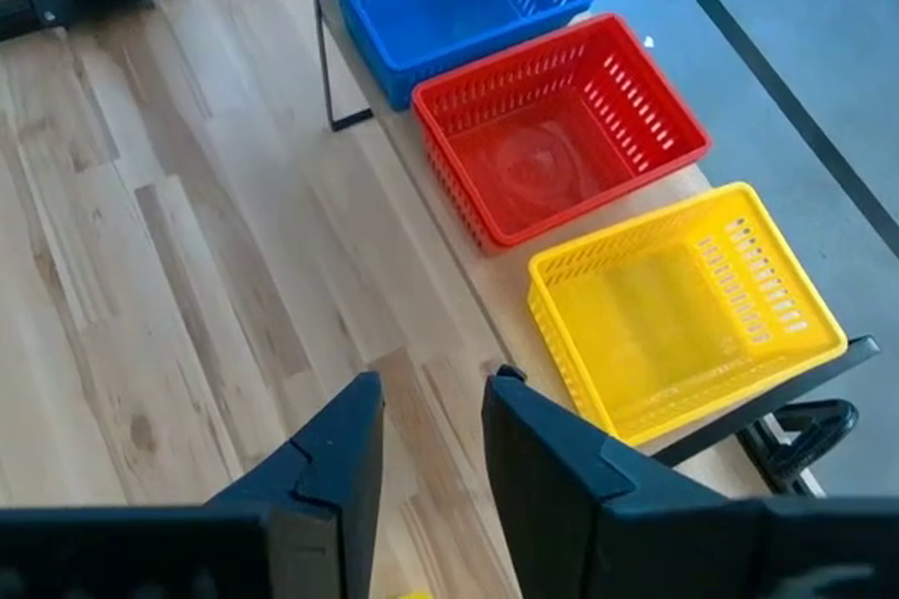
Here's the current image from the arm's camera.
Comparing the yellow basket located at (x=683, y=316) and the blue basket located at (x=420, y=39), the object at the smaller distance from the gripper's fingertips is the yellow basket.
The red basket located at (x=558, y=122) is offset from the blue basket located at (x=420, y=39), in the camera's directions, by 0.10 m to the right, 0.07 m down and 0.02 m back.
